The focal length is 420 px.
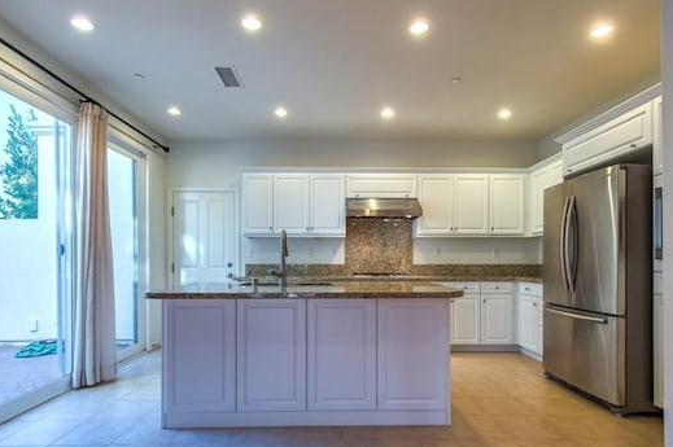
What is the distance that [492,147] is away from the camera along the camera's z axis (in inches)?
235

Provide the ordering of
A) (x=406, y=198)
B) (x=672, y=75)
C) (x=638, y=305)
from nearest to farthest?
(x=672, y=75) → (x=638, y=305) → (x=406, y=198)

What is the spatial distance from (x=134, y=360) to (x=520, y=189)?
17.2 feet

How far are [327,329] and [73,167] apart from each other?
275cm

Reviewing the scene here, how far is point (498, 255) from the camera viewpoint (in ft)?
19.2

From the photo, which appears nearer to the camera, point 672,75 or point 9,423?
point 672,75

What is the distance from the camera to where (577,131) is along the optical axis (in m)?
3.91

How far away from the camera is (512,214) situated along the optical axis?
5.57m

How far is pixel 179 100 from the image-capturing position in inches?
170

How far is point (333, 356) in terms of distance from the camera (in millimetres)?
2943

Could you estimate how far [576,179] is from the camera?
3685 mm

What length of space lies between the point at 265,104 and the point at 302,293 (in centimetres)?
243

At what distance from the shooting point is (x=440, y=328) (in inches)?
117

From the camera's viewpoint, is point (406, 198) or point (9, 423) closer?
point (9, 423)

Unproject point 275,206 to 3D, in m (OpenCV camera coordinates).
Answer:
(-0.81, -0.22, 5.46)

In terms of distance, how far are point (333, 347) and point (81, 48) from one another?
9.84ft

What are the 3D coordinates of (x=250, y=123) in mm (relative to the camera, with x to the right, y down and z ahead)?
(-1067, -1241, 5137)

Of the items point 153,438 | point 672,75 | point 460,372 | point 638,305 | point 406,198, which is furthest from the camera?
point 406,198

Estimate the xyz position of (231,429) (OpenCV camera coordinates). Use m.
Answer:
(-0.73, 1.43, 2.87)

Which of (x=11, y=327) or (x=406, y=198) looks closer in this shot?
(x=11, y=327)

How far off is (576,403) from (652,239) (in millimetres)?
1451

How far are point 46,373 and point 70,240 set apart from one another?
3.76 ft

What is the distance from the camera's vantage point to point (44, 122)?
3.50 meters
